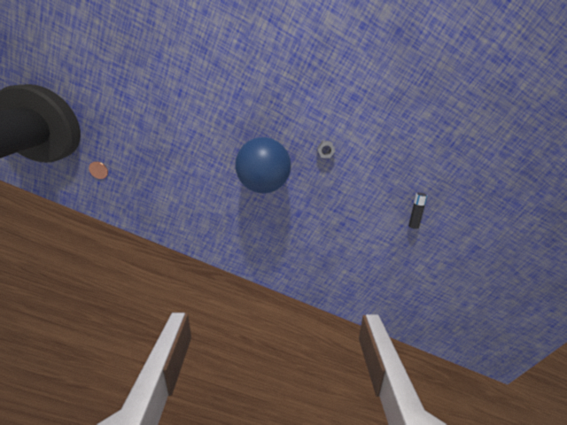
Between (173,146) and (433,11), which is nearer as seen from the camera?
(433,11)

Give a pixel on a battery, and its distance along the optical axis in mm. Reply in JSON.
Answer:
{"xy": [417, 210], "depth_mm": 398}

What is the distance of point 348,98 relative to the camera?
34.7cm

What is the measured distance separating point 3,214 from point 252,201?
143.5cm

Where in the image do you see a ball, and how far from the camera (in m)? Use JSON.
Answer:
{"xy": [262, 165], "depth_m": 0.318}

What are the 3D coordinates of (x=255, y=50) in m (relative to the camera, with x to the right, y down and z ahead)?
(-0.031, -0.181, 0.325)

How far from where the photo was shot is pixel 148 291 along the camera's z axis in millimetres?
1442

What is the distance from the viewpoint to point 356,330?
155.1cm

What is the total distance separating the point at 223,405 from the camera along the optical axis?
185.9 cm

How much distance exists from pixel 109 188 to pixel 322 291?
1.157 ft

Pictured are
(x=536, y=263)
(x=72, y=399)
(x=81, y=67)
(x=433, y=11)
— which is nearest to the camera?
(x=433, y=11)

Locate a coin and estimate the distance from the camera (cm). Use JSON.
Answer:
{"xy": [98, 170], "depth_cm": 38.8}

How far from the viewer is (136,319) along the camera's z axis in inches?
60.10

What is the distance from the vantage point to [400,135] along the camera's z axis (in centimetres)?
36.6

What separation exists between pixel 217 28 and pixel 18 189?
53.20 inches

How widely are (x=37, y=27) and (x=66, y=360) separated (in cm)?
198.1

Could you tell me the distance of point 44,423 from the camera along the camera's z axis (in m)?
1.970

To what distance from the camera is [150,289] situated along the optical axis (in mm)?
1434

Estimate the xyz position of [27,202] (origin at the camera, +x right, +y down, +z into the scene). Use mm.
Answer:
(-1072, -43, 1228)

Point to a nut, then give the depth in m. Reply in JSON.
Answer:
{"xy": [330, 152], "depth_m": 0.369}

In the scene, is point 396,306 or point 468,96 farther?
point 396,306
